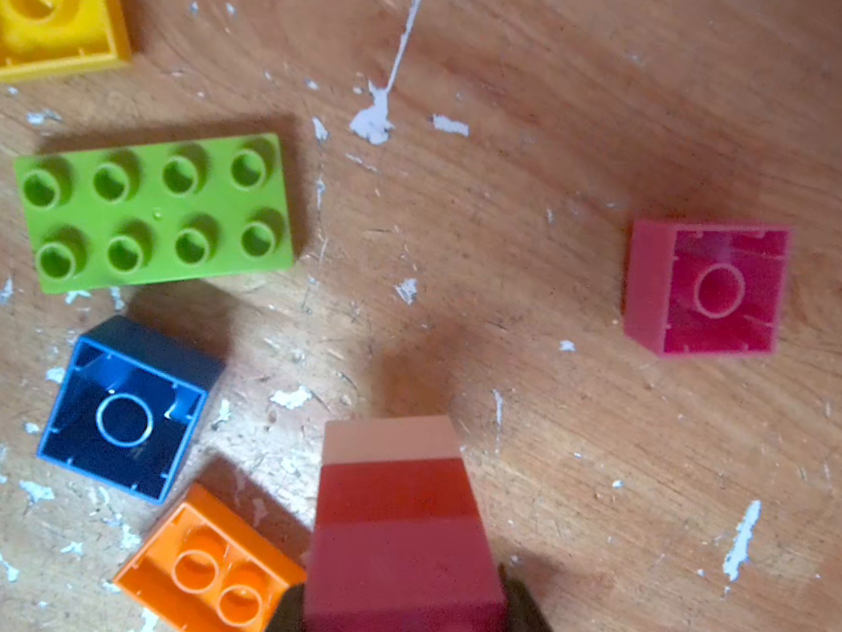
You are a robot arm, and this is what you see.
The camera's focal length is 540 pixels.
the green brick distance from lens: 13.5 cm
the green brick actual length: 6.4 cm
